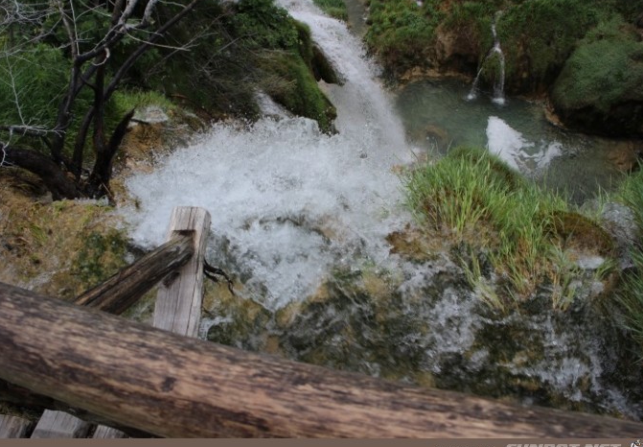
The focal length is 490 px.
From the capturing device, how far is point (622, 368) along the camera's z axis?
2.95 metres

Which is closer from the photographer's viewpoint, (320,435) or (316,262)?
(320,435)

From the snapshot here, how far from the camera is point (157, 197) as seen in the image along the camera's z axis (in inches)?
141

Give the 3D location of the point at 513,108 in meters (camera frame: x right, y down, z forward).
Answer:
(2.95, -1.76, 7.53)

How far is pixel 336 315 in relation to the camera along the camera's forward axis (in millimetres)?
3109

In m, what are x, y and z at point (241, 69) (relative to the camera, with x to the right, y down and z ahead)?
(-0.88, -1.69, 5.36)

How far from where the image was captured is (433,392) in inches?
45.9

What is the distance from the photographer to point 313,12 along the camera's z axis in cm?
871

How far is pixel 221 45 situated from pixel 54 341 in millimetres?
4541

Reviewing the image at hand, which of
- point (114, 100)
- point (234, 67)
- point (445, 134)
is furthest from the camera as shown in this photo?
point (445, 134)

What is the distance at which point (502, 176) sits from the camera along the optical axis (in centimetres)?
452

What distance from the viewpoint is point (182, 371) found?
1231 millimetres

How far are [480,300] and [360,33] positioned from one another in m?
6.80

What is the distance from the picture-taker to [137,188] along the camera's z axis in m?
3.60

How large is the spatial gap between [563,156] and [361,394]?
21.8 feet

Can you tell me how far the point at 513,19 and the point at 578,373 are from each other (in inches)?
256

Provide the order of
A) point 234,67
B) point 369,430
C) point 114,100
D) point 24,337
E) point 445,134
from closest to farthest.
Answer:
1. point 369,430
2. point 24,337
3. point 114,100
4. point 234,67
5. point 445,134

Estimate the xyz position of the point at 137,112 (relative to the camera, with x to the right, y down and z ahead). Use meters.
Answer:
(-1.60, -0.96, 4.21)

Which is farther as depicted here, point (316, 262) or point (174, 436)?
point (316, 262)

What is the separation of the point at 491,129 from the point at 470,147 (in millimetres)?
1446

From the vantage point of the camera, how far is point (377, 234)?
138 inches

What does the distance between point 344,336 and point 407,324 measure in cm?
41

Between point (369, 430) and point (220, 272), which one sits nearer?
point (369, 430)
